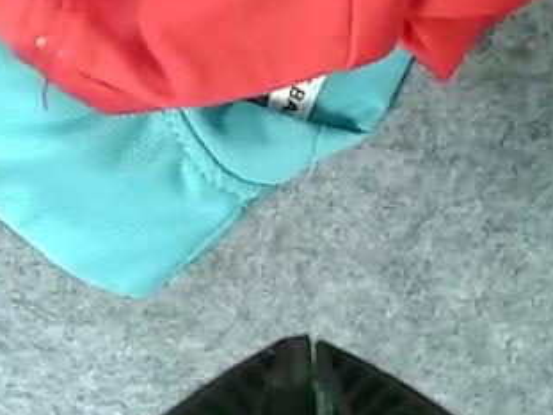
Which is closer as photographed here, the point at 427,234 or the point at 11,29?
the point at 11,29

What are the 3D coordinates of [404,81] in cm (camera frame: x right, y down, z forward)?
(3.1, -3.0, 19.0)

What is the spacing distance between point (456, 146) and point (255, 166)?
0.165 feet

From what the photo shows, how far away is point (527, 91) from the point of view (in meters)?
0.187

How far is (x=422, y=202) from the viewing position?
0.648ft

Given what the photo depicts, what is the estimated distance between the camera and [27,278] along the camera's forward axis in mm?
219

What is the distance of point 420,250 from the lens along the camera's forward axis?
0.659ft

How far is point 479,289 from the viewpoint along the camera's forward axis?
0.658 ft

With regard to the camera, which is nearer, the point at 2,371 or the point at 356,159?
the point at 356,159

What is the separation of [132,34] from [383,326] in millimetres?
111

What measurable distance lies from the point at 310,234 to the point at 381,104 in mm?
39

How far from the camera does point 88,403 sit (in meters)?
0.226

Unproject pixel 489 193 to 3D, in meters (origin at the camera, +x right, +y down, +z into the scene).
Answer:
(0.053, -0.004, 0.194)

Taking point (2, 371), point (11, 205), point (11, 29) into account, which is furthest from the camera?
point (2, 371)

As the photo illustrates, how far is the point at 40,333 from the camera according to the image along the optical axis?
22.2 centimetres

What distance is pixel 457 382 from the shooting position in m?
0.207

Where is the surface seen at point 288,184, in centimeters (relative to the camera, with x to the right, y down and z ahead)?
(0.3, -0.6, 20.1)

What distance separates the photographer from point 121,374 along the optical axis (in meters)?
0.222

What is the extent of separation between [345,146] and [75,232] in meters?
0.066

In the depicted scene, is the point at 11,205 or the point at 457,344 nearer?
the point at 11,205

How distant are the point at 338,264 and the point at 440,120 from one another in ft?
0.147

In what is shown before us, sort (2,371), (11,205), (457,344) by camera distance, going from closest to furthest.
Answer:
(11,205), (457,344), (2,371)

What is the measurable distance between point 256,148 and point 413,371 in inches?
2.96
